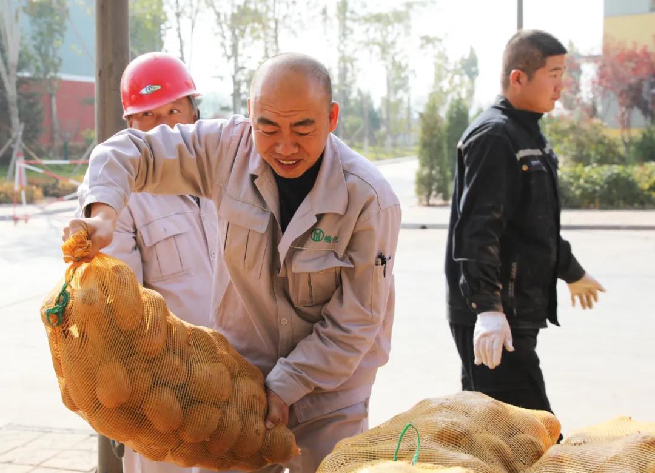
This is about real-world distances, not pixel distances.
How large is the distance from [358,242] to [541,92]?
1582 mm

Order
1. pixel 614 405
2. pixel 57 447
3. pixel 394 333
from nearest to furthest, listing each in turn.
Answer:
pixel 57 447 → pixel 614 405 → pixel 394 333

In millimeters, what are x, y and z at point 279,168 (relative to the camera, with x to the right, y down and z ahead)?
(-130, -184, 2121)

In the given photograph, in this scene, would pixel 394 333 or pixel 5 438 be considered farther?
pixel 394 333

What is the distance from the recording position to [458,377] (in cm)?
602

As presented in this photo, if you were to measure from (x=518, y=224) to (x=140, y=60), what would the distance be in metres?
1.69

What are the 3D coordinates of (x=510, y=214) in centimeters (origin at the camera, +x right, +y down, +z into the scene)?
(76, -9, 328)

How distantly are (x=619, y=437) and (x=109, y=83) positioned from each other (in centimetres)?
279

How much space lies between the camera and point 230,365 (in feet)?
6.97

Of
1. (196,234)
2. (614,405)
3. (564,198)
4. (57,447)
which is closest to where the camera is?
(196,234)

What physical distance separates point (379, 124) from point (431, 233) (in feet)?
118

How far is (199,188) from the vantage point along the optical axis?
236cm

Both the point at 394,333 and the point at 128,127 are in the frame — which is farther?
the point at 394,333

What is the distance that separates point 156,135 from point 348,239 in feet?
2.06

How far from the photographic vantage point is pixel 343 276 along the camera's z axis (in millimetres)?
2238

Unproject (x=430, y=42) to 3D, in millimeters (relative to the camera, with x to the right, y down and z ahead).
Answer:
(4826, -9097, 36906)

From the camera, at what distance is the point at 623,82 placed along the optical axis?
93.1 feet

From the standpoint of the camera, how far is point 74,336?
6.00 ft

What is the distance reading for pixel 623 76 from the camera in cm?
2827

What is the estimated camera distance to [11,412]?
5.29 meters

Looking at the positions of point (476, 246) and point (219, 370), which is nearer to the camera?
point (219, 370)

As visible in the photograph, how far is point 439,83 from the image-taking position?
29.3 meters

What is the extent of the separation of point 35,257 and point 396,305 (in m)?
6.32
